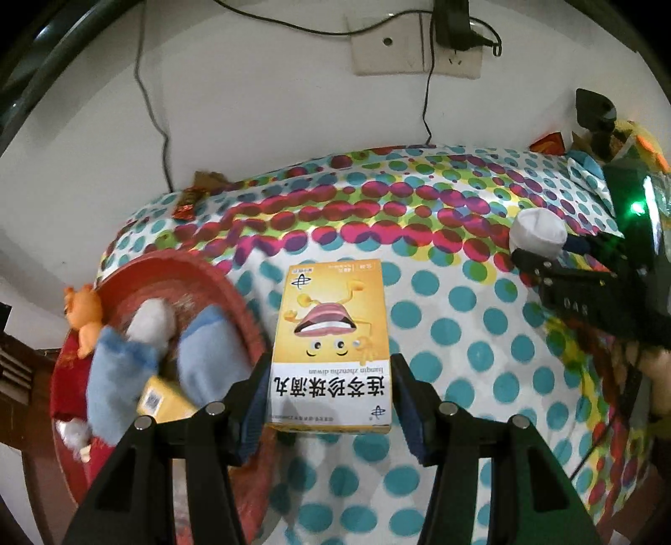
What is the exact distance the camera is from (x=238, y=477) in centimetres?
13.8

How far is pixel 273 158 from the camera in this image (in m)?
0.318

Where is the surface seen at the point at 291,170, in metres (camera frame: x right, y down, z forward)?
(-0.053, -0.159, 0.316)

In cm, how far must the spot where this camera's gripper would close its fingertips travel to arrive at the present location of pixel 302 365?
2.9

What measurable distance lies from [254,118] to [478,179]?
0.957ft

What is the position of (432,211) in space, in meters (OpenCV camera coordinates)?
(0.106, -0.081, 0.246)

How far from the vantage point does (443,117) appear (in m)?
0.273

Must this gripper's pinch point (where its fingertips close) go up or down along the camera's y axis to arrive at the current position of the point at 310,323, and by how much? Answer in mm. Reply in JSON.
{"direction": "up", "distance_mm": 20}

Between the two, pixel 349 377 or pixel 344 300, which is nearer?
pixel 349 377

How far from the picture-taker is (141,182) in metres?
0.300

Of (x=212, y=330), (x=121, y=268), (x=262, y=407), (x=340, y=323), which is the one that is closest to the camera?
(x=262, y=407)

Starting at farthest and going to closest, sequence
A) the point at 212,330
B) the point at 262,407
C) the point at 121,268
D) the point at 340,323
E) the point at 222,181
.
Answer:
1. the point at 222,181
2. the point at 121,268
3. the point at 212,330
4. the point at 340,323
5. the point at 262,407

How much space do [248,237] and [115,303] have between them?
20.5cm

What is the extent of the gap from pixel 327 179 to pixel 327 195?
32 millimetres

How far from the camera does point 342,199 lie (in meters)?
0.273

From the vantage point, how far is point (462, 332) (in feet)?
0.585

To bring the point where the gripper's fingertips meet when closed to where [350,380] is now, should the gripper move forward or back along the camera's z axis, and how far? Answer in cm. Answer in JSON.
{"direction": "back", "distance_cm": 3.2}

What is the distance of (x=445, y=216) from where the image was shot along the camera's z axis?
240mm

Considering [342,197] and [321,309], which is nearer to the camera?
[321,309]

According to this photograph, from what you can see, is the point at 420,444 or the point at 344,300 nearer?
the point at 420,444

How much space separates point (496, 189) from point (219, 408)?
341 mm

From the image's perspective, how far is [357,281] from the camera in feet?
0.411

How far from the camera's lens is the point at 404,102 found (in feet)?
0.841

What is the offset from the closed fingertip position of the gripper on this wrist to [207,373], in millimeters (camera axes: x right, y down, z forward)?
(-78, 19, 13)

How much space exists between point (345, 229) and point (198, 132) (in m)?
0.240

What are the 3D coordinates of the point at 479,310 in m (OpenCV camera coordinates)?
(0.121, 0.017, 0.184)

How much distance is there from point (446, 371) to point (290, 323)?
0.120 metres
